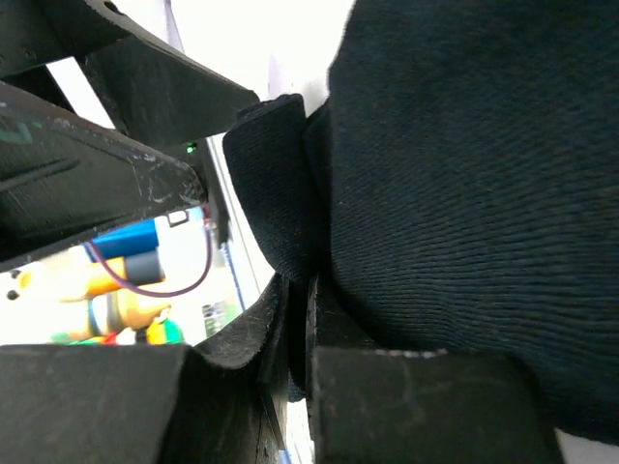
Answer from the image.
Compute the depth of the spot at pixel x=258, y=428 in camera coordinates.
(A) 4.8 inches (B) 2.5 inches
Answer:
(B) 2.5 inches
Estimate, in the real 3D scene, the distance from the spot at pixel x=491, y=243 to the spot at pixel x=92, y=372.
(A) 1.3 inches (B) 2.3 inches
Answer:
(B) 2.3 inches
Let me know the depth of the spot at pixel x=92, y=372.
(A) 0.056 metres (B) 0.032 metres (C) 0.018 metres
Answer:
(B) 0.032 metres
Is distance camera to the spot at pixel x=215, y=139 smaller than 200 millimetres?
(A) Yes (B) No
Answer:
(B) No
